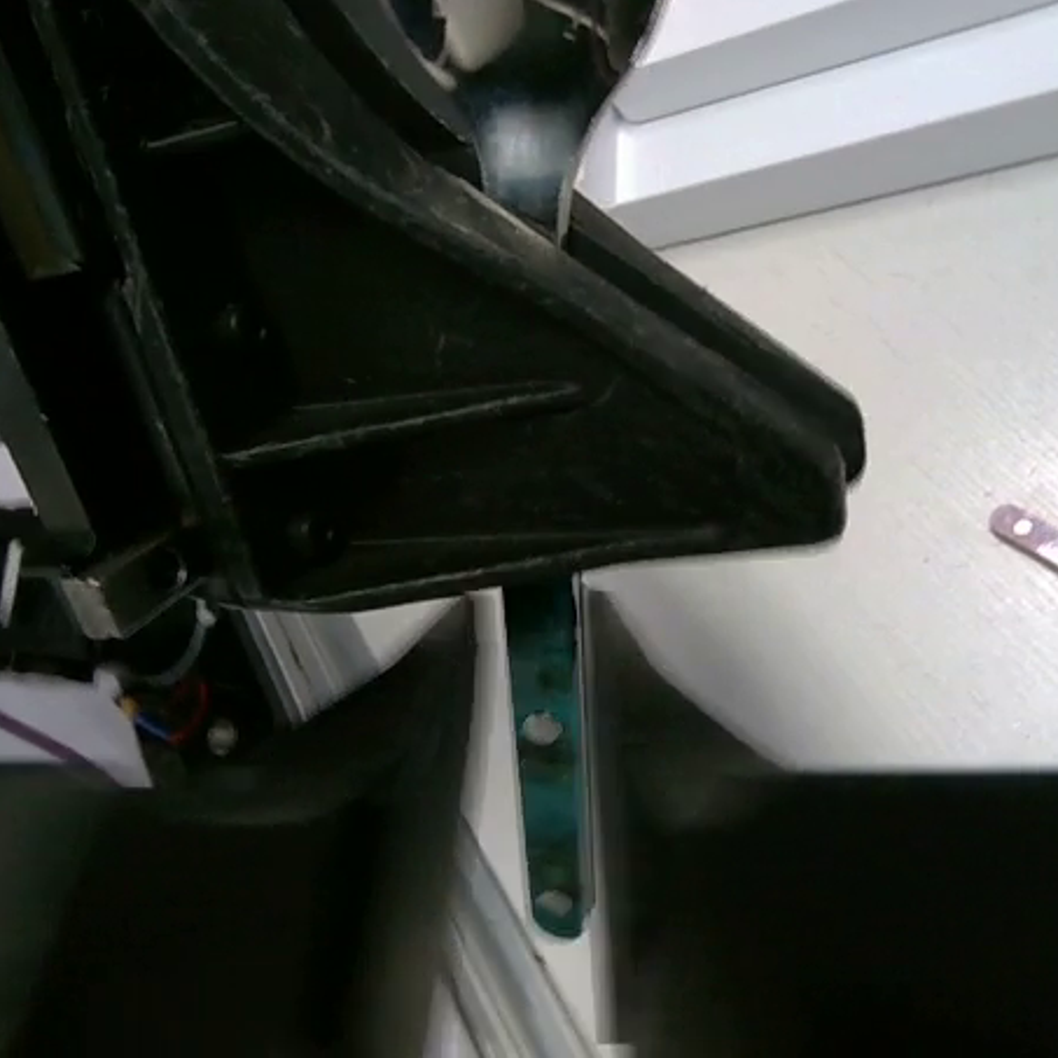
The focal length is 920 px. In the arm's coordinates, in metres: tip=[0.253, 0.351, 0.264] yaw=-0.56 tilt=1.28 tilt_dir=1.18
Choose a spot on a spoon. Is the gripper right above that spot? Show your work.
Spoon: pixel (529, 24)
Where the gripper would land: (534, 613)
Error right in the image ≈ 0.024 m
Error up in the image ≈ 0.069 m
Image right, in the arm's axes = (cos(yaw), sin(yaw)) = (cos(-0.56), sin(-0.56)) = (0.847, -0.531)
Image up, in the arm's axes = (-sin(yaw), cos(yaw)) = (0.531, 0.847)
Move = error right · image right + error up · image up = 0.024 · (0.847, -0.531) + 0.069 · (0.531, 0.847) = (0.057, 0.046) m
New position = tip + move = (0.253, 0.351) + (0.057, 0.046) = (0.310, 0.397) m
Distance to move = √(0.057² + 0.046²) = 0.073 m
Lined up (within 0.02 m)? 0.073 ≥ 0.02, so no
